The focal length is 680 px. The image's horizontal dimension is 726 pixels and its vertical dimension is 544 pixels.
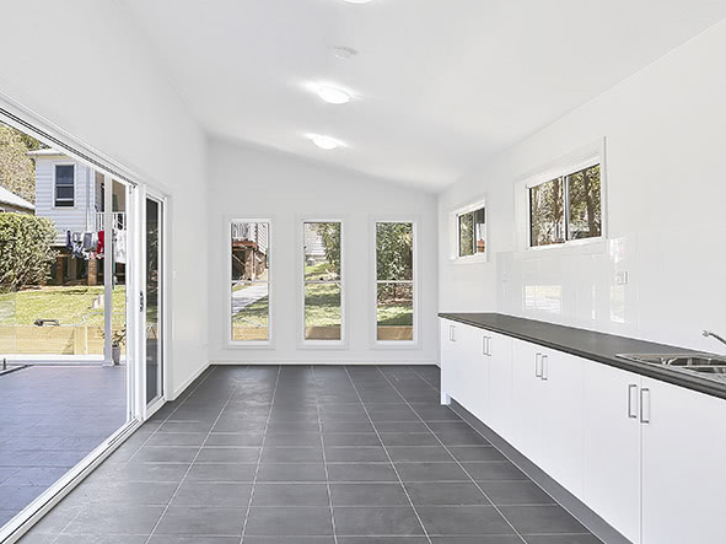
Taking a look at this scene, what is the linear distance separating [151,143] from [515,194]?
10.6ft

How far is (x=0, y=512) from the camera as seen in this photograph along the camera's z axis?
3.46m

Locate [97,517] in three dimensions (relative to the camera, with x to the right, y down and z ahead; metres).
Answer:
(-1.41, 1.30, 3.45)

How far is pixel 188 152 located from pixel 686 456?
6.34 metres

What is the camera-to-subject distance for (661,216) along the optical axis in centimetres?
383

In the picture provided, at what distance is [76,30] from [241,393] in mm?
4419

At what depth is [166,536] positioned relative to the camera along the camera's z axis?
3239mm

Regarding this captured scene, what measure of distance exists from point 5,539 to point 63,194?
11440 millimetres

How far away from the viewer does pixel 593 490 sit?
11.0ft

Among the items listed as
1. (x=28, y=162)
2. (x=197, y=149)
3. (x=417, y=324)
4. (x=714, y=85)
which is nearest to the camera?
(x=714, y=85)

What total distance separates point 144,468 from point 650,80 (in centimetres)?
387

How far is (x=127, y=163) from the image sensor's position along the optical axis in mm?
4940

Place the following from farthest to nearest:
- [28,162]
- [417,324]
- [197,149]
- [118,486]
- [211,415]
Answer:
[28,162]
[417,324]
[197,149]
[211,415]
[118,486]

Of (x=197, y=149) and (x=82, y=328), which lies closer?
(x=197, y=149)

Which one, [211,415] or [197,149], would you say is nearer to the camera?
[211,415]

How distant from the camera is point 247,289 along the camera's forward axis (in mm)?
9529

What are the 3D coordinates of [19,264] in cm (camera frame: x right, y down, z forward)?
(-555, -12, 1046)

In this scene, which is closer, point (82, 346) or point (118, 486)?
point (118, 486)

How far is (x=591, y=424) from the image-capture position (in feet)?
11.2

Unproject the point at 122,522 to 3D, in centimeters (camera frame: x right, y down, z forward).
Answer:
(-125, 130, 340)

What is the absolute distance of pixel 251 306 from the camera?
9536 mm

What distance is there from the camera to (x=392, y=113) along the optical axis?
612 cm

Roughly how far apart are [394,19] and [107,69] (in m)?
1.93
